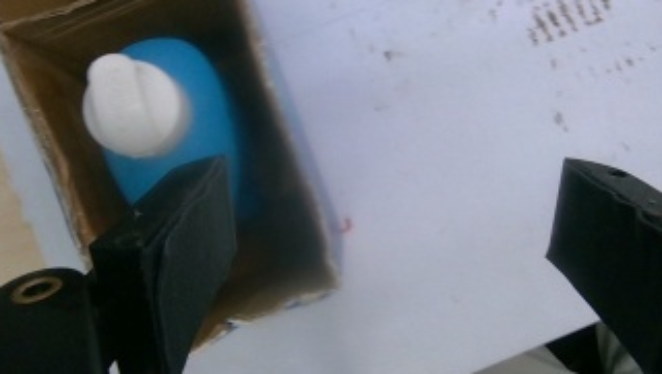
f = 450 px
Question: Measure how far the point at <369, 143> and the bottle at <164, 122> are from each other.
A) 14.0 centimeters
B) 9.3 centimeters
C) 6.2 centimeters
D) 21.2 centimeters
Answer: D

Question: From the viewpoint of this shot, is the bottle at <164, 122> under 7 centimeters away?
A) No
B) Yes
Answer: A

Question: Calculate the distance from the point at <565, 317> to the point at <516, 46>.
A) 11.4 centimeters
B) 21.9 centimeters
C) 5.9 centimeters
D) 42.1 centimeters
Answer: B

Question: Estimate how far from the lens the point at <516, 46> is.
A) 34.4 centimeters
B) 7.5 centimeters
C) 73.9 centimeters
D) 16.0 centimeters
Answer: A

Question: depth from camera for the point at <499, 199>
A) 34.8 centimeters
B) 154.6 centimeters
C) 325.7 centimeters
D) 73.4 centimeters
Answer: A

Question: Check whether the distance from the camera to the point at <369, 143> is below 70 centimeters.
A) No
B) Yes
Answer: B

